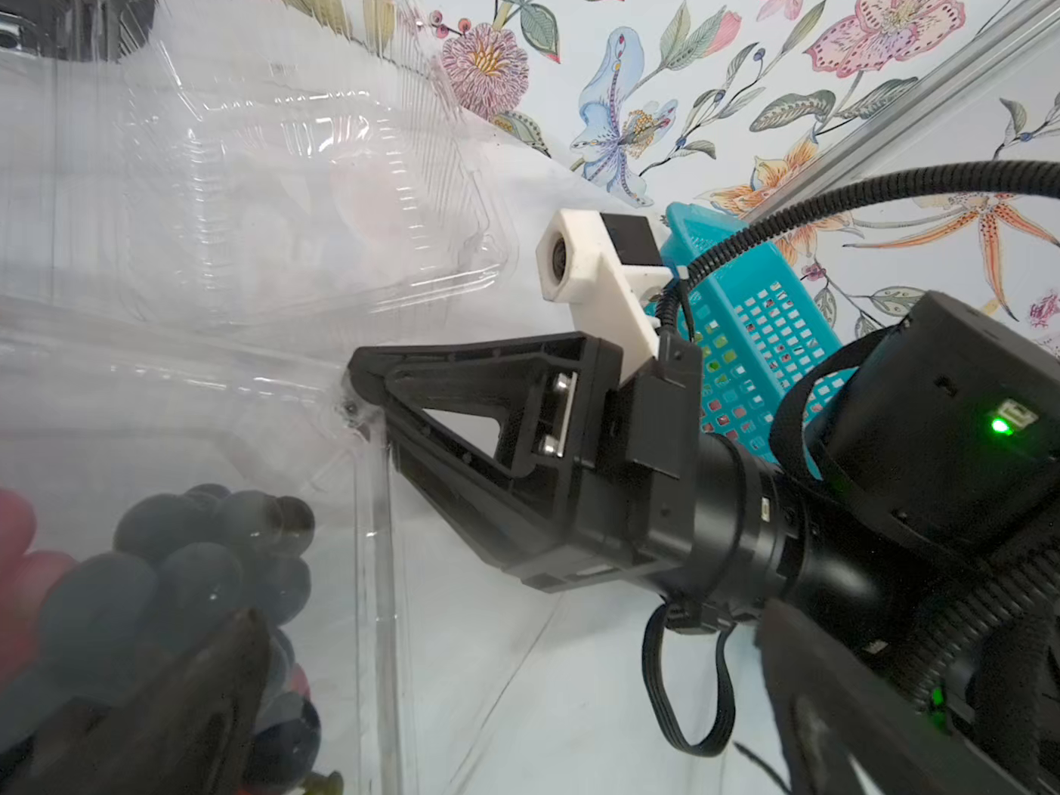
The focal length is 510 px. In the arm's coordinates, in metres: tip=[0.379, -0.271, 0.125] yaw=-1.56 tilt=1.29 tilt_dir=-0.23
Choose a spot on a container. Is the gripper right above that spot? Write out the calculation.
Container: pixel (111, 412)
Spot straight below the gripper: (284, 719)
Offset right in the picture: about -0.081 m
Offset up in the picture: about 0.073 m
Picture right, in the arm's axes = (cos(yaw), sin(yaw)) = (cos(-1.56), sin(-1.56)) = (0.011, -1.000)
Picture up, in the arm's axes = (-sin(yaw), cos(yaw)) = (1.000, 0.011)
Move = offset right * picture right + offset up * picture up = -0.081 * (0.011, -1.000) + 0.073 * (1.000, 0.011) = (0.072, 0.082) m
New position = tip + move = (0.379, -0.271) + (0.072, 0.082) = (0.451, -0.189) m
Length of the move = sqrt(0.072^2 + 0.082^2) = 0.109 m
Lined up (within 0.02 m)? 0.109 >= 0.02, so no
